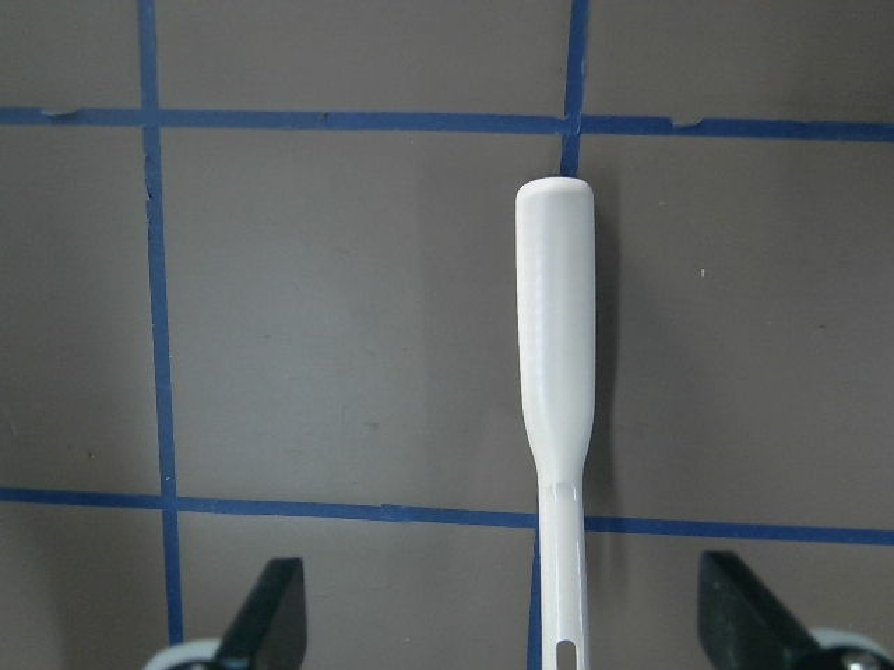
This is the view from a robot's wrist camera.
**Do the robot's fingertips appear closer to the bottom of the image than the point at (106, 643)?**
no

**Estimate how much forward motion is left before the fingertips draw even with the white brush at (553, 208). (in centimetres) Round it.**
16 centimetres

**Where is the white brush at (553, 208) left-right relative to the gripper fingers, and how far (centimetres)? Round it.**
right 4 centimetres

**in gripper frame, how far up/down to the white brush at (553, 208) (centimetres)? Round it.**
up 11 centimetres

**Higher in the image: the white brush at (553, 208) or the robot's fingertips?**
the white brush at (553, 208)

